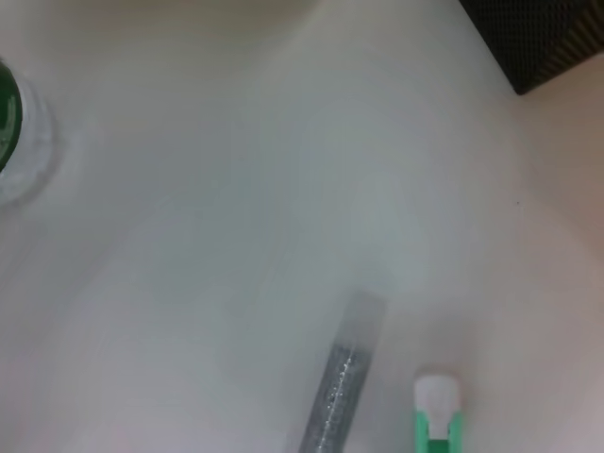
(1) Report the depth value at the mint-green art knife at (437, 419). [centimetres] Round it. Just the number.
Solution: 19
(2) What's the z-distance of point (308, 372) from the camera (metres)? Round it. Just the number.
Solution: 0.21
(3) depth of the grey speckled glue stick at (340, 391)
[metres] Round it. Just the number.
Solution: 0.20
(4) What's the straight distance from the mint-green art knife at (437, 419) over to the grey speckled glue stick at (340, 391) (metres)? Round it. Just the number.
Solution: 0.03
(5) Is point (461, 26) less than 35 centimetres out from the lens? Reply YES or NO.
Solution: YES
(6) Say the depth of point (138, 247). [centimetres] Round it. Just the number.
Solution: 22
